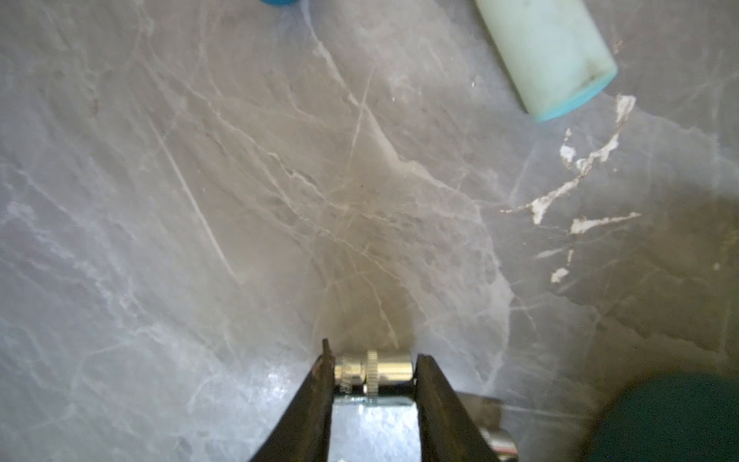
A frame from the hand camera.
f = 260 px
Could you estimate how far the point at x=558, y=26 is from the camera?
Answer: 3.1 in
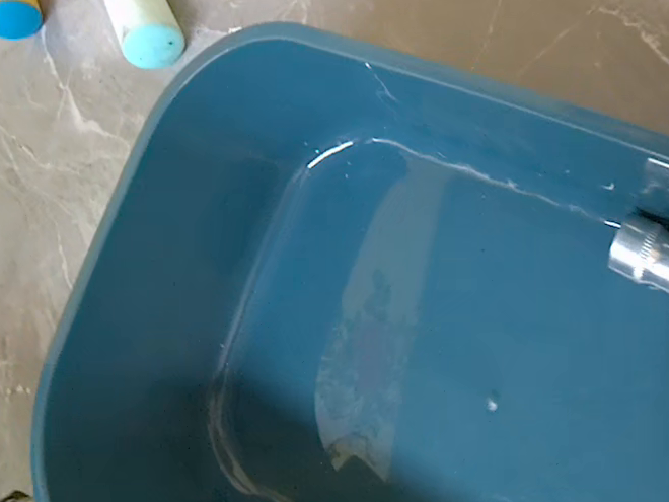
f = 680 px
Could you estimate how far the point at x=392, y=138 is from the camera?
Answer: 10.4 in
